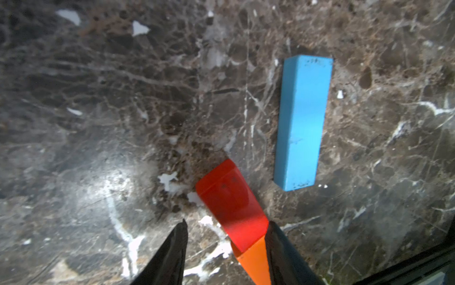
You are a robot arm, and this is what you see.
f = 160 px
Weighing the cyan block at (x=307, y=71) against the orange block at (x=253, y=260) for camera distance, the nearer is the cyan block.
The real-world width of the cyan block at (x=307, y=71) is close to 31 millimetres.
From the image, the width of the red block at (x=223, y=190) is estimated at 28 millimetres.
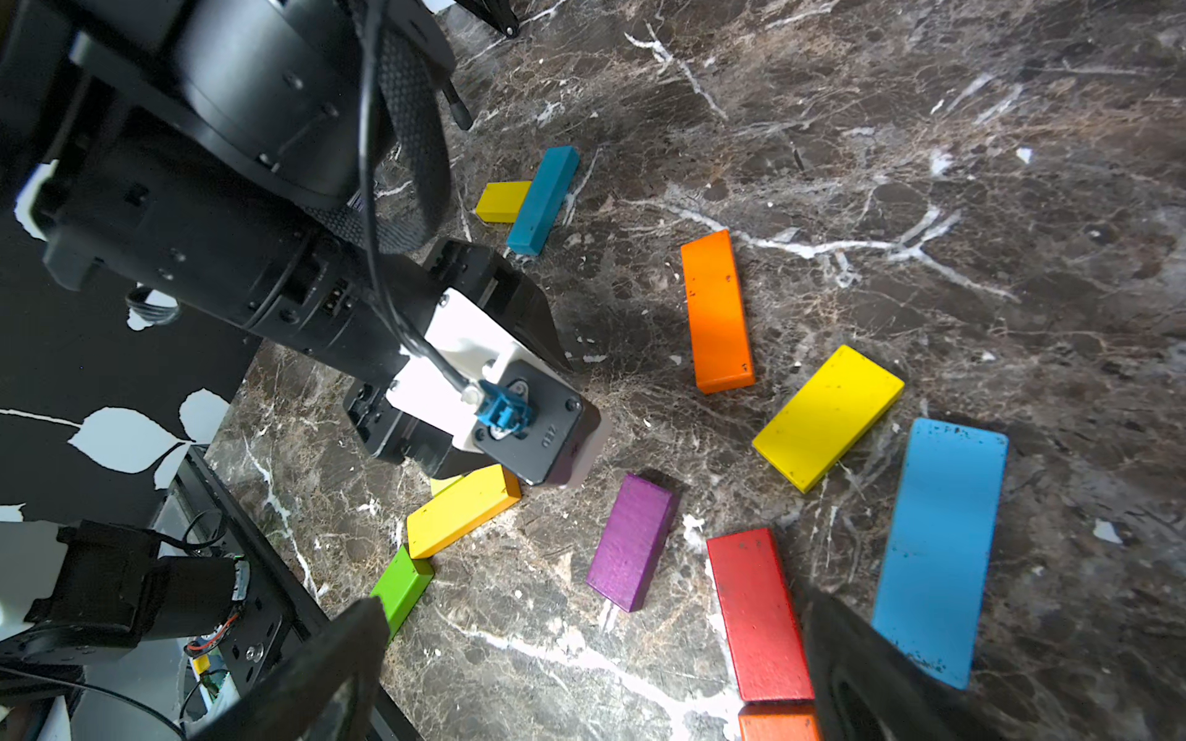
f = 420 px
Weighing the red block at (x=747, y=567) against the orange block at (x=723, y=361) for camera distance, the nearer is the red block.
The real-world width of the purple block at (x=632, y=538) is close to 31 millimetres.
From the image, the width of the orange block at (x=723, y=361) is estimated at 29 millimetres.
